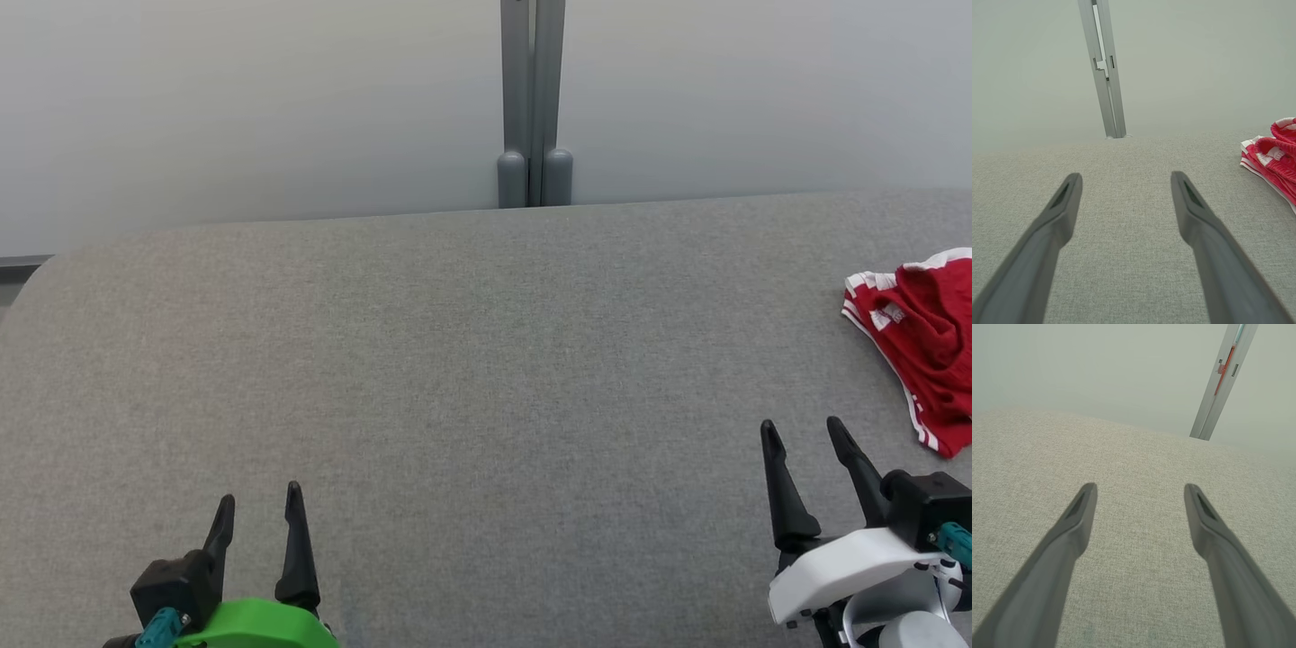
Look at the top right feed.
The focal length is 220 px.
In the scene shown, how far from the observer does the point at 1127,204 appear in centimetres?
28.8

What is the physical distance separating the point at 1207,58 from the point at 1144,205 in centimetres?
54.7

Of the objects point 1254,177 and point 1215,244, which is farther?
point 1254,177

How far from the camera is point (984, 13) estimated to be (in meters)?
0.61

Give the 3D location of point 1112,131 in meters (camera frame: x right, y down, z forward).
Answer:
(-0.080, -0.109, 0.794)

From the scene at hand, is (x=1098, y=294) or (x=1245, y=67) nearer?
(x=1098, y=294)

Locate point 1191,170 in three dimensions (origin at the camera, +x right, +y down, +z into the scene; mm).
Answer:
(83, 13, 336)

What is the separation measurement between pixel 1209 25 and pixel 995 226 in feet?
2.24

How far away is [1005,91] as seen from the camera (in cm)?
73.4

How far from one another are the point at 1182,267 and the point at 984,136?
91.5 centimetres

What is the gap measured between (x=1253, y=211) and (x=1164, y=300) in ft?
0.47

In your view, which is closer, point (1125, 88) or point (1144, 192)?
point (1144, 192)

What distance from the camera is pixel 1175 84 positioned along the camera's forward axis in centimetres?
69.4

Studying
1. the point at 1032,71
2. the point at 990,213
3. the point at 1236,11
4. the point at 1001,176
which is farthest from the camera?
the point at 1032,71

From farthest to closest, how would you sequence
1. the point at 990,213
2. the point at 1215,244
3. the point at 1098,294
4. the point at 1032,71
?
the point at 1032,71, the point at 990,213, the point at 1098,294, the point at 1215,244

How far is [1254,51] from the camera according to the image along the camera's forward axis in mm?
638

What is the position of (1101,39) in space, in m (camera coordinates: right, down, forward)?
(-0.097, -0.360, 0.639)

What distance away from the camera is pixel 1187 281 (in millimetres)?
204

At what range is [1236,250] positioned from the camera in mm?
69

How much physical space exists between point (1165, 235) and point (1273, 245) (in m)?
0.10

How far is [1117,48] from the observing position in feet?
2.14

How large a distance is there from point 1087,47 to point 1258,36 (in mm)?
476

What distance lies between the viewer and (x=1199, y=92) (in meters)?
0.70
